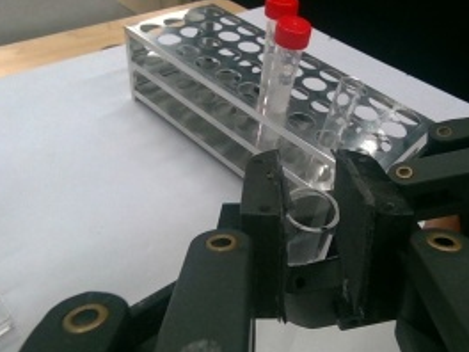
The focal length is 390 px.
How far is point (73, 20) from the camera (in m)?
1.926
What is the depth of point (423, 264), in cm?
6.7
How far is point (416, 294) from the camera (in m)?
0.073
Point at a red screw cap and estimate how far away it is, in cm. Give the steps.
Pixel: (292, 25)
Edges: (276, 32), (310, 32)
Span in pixels = 310 - 276 = 34 px
True span ≈ 1.9 cm
Depth = focal length * true span / span in pixels = 390 * 1.9 / 34 = 21.8 cm
